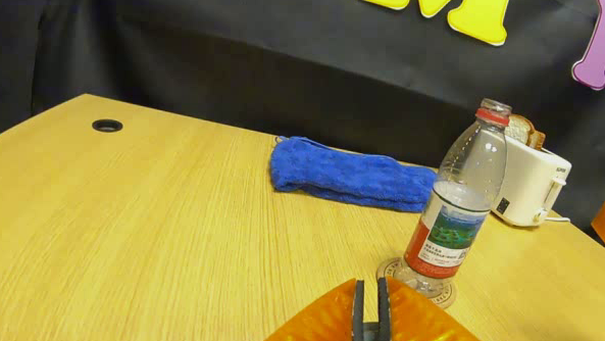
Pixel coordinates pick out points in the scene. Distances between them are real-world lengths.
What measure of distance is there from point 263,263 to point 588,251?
0.60m

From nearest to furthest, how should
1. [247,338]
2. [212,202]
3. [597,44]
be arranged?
[247,338] → [212,202] → [597,44]

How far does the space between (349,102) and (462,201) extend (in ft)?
1.38

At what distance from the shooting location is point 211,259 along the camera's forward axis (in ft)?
0.94

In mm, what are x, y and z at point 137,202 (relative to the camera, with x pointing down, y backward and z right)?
(42, -329, -185)

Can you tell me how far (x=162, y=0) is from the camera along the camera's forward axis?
51.9 centimetres

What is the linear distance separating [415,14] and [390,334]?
63.0 cm

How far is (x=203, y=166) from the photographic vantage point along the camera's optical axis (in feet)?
1.50

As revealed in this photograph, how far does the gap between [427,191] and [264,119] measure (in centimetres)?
34.3

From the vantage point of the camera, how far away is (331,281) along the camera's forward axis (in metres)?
0.30

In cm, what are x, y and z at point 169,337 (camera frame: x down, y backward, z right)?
(13.2, -18.9, -10.1)

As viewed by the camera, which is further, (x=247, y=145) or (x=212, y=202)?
(x=247, y=145)

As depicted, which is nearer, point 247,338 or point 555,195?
point 247,338

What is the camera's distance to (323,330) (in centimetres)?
10.6

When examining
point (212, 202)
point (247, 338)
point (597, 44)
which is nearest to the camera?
point (247, 338)

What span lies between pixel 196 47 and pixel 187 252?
0.46m

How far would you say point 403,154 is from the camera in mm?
664

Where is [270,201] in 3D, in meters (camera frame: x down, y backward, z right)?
(0.045, -0.418, -0.042)

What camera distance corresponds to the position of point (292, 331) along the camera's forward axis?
10.6 centimetres

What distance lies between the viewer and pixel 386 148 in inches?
25.89

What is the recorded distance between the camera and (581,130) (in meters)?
0.60

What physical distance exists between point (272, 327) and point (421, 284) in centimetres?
14.1
